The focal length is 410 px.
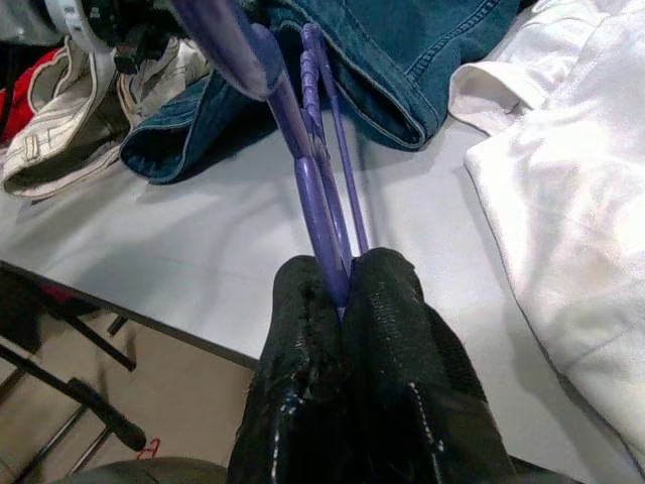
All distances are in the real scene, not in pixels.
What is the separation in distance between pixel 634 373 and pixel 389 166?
188mm

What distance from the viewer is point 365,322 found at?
68 millimetres

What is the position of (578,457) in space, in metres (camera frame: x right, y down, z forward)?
(0.081, 0.069, 0.127)

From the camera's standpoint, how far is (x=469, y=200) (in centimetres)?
23.9

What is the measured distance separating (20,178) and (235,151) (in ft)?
0.83

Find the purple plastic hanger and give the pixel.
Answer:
[312, 192]

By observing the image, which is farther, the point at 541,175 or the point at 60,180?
the point at 60,180

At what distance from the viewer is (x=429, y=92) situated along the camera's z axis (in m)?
0.28

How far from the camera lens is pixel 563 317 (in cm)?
15.2

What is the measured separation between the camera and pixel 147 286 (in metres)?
0.25

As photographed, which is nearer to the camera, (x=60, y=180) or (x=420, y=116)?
(x=420, y=116)

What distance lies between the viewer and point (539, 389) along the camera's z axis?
0.15m

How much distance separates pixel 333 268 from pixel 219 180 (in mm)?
271

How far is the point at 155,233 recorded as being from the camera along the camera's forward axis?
0.969 feet

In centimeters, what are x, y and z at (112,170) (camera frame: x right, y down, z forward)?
(-19.5, -6.3, 38.2)

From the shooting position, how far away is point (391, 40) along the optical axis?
11.20 inches

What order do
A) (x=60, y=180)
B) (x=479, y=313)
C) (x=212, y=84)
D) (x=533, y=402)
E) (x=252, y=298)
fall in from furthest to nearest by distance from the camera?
(x=60, y=180) > (x=212, y=84) > (x=252, y=298) > (x=479, y=313) > (x=533, y=402)

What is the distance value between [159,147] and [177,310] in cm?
18.6
